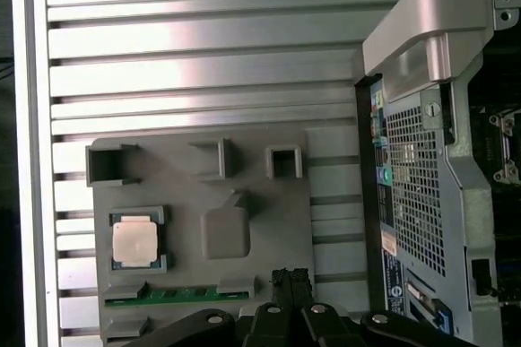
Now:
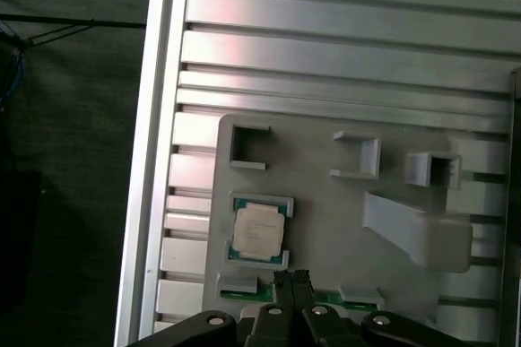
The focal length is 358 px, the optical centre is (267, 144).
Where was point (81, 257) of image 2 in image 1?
hidden
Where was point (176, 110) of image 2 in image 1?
[52, 141]
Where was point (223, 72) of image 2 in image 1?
[91, 100]
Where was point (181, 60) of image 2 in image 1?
[51, 95]
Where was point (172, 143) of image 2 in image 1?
[54, 172]
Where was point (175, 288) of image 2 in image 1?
[73, 303]
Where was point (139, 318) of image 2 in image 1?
[46, 337]
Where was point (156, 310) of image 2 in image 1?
[60, 327]
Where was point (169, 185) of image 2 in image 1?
[56, 211]
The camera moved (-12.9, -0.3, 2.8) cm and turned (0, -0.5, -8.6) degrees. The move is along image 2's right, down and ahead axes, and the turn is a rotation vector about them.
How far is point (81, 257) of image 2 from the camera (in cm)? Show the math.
In image 1: hidden, so can't triangulate
Estimated depth ≈ 115.9 cm
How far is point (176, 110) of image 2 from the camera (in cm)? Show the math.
In image 1: (52, 141)
Lens distortion: small
Corrected for the turn = (52, 141) rotated by (0, 0.5, 8.6) degrees = (59, 109)
Shift in x = 59 - 176 = -117 px
Pixels from centre = 59 - 267 = -208 px
Depth = (focal length * move right - pixels from centre * move ahead) / shift = (358 * (-12.9) - (-208) * 2.8) / (-117) = (-4618.2 - (-582.4)) / (-117) = -4035.8 / (-117) = 34.5 cm
